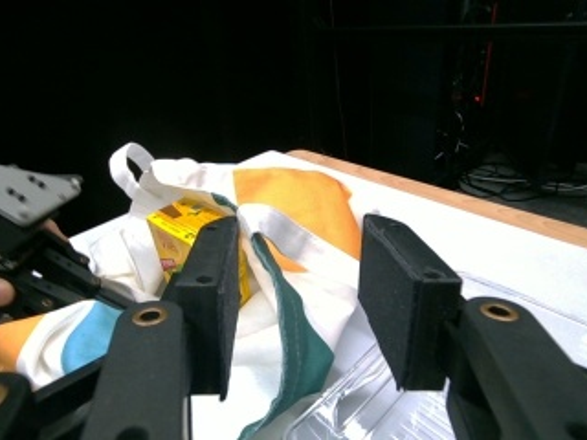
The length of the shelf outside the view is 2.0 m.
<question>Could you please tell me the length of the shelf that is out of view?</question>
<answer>The shelf is 2.0 m long.</answer>
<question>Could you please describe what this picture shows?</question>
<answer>A dark two-jawed gripper is facing a colourful fabric bag with a yellow box in its opening, on a white table beside a clear plastic tray.</answer>
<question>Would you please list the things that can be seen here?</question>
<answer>There is a fabric bag, a yellow box, a clear plastic container, a white table with a wooden edge, black gripper parts and some cables in the background.</answer>
<question>40 cm: is the carton located at (184, 228) farther than that from the camera? Answer in JSON.</question>
<answer>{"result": false}</answer>
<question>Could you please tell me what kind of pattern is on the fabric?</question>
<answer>Orange, blue and green patches on white</answer>
